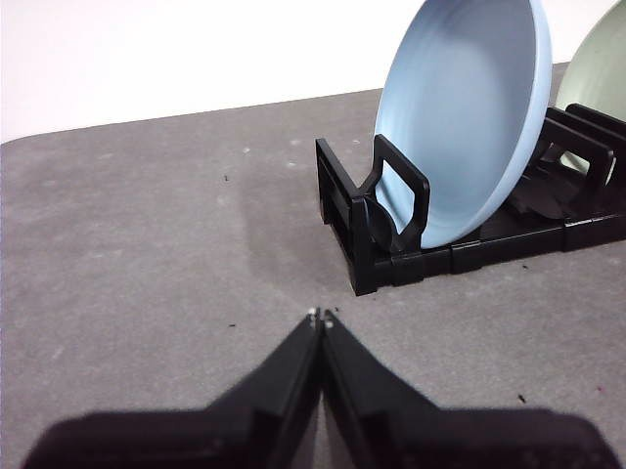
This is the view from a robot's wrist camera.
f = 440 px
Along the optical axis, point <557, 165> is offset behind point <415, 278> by 8.5 centimetres.
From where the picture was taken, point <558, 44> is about 81.5 centimetres away.
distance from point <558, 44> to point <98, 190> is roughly 81.0 centimetres
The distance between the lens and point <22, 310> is 33.6 centimetres.
